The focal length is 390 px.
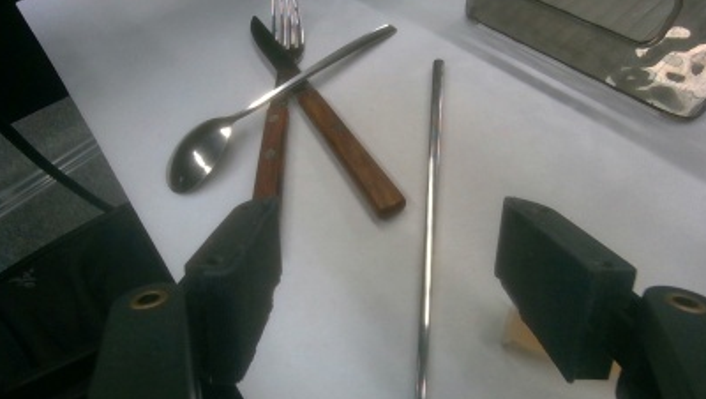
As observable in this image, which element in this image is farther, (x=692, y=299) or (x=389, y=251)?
(x=389, y=251)

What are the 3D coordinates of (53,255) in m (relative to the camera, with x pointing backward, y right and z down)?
(-0.322, -0.252, 0.047)

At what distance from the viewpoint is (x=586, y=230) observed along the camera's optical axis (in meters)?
0.17

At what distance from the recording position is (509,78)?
230mm

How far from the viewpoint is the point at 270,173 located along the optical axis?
0.20 m

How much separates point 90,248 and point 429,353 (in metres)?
0.27

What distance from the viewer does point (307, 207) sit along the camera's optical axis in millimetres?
203

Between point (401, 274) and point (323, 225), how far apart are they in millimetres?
47

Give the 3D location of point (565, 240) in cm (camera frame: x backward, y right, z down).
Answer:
(-7.6, 4.3, 0.8)

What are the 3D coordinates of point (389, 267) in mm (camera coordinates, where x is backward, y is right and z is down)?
(-180, 17, 32)

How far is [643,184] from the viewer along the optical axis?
183 mm

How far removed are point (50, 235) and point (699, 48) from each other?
1279 millimetres

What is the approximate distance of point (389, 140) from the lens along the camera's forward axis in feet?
0.72

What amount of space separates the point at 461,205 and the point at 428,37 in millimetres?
132

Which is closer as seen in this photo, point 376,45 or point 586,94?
point 586,94

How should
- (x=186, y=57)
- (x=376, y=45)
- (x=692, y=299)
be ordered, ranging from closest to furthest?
(x=692, y=299), (x=376, y=45), (x=186, y=57)

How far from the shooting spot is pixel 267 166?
20.8 cm

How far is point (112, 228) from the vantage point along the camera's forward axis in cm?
31.0

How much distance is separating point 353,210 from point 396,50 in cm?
12.5

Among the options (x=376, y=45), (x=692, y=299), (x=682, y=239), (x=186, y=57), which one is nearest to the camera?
(x=692, y=299)

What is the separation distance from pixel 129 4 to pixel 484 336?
0.39 meters

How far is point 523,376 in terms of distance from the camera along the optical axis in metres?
0.15

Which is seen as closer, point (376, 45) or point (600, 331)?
point (600, 331)
